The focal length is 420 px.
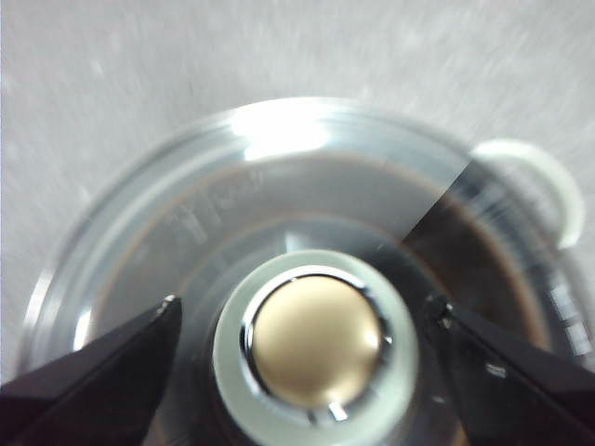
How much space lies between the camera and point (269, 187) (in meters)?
0.236

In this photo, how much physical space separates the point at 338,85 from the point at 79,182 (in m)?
0.243

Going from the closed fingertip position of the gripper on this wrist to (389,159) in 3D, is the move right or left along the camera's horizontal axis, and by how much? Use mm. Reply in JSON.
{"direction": "right", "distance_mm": 44}

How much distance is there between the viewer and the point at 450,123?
0.365 meters

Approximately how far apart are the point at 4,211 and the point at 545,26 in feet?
1.667

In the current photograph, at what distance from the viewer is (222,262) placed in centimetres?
25.1

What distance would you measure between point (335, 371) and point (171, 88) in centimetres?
33.9

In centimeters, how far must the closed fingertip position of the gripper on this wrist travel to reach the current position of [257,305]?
1.5

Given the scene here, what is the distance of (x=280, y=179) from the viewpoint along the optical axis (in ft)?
0.767

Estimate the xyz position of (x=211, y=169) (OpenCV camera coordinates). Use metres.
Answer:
(-0.048, -0.028, 0.218)

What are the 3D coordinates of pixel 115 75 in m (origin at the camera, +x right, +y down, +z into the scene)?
(-0.177, -0.139, 0.398)

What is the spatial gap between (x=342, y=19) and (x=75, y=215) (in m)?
0.298

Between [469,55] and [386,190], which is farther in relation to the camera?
[469,55]

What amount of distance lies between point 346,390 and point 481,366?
0.038 metres

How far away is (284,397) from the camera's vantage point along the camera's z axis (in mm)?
122

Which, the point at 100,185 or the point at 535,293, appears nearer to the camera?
the point at 535,293

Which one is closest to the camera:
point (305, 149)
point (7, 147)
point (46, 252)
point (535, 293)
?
point (535, 293)

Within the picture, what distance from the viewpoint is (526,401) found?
85mm

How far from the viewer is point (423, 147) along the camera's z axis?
211 mm

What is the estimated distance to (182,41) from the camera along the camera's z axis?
403mm

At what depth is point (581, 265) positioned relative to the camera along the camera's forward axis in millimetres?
323

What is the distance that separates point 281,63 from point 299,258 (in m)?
0.293

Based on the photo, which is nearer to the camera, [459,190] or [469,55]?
[459,190]

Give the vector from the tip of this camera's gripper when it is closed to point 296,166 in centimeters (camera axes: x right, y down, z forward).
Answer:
(-0.5, -5.8, 9.6)

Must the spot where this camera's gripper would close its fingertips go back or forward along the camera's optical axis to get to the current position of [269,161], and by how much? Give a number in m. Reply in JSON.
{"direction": "forward", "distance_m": 0.092}

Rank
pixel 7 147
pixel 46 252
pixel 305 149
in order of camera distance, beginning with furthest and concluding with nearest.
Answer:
pixel 7 147
pixel 46 252
pixel 305 149

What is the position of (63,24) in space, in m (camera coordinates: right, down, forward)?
(-0.241, -0.199, 0.423)
